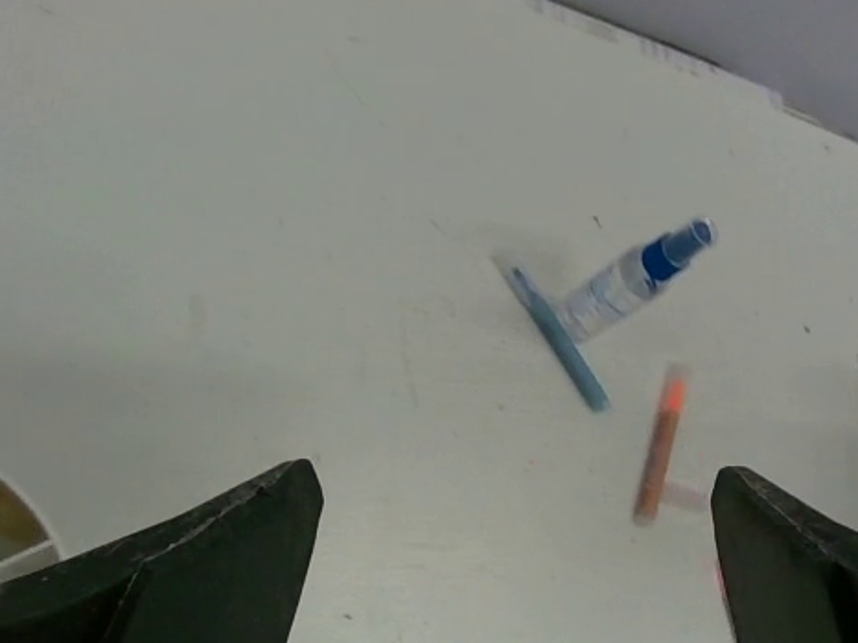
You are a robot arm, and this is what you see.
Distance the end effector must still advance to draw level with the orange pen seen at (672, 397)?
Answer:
23.3 centimeters
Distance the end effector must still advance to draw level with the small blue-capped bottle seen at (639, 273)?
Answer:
22.5 centimeters
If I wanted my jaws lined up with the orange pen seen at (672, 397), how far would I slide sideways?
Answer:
right 9.6 centimeters
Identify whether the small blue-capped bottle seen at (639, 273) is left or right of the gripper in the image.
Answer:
right
